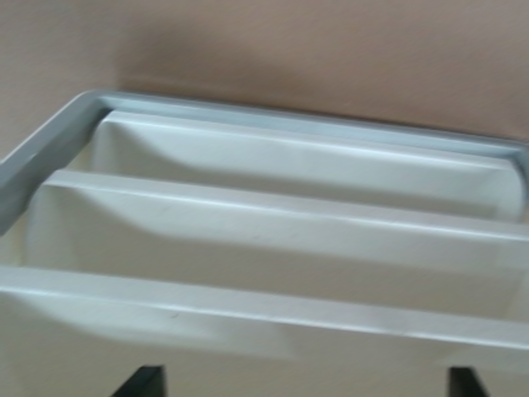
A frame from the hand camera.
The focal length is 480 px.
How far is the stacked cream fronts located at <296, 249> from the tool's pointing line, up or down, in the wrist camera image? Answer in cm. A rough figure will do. 4 up
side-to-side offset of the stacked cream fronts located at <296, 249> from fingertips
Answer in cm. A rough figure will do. 1 to the left
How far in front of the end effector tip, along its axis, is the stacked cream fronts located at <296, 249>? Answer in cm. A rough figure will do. 9
